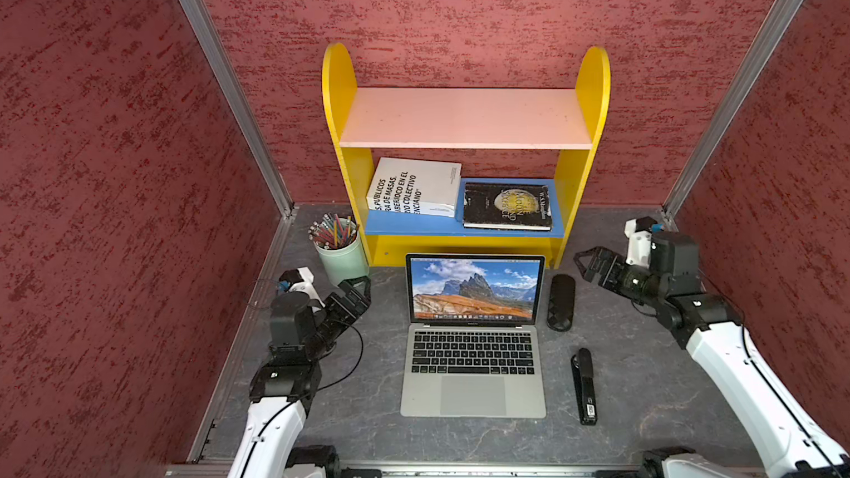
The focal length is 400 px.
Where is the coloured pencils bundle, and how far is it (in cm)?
(333, 231), 96.8 cm
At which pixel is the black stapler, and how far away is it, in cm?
(588, 410), 82.1 cm
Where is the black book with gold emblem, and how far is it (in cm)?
(507, 207), 100.9 cm
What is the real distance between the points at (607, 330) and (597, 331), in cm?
2.8
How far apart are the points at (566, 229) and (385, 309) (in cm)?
48.6
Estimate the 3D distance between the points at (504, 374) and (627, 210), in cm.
66.4
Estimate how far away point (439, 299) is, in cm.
92.9
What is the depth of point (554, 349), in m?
0.95
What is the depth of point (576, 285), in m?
1.04
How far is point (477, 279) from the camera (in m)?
0.89
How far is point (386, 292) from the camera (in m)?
1.05
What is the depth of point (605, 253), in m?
0.71
